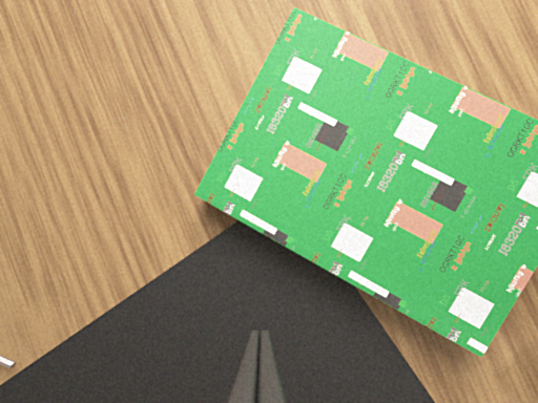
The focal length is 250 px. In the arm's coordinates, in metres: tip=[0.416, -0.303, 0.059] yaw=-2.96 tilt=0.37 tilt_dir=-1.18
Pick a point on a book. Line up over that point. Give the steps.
Book: pixel (386, 178)
Going straight down, the gripper lands at: (278, 269)
Offset right in the picture ≈ 0.083 m
Offset up in the picture ≈ 0.072 m
Picture right, in the arm's axes = (cos(yaw), sin(yaw)) = (cos(-2.96), sin(-2.96)) = (-0.984, -0.181)
Picture up, in the arm's axes = (-sin(yaw), cos(yaw)) = (0.181, -0.984)
Move = offset right * picture right + offset up * picture up = 0.083 * (-0.984, -0.181) + 0.072 * (0.181, -0.984) = (-0.069, -0.086) m
Target = tip + move = (0.416, -0.303) + (-0.069, -0.086) = (0.347, -0.389) m
Length of the move = sqrt((-0.069)^2 + (-0.086)^2) = 0.110 m
Lined up before moving (within 0.02 m)? 0.110 >= 0.02, so no
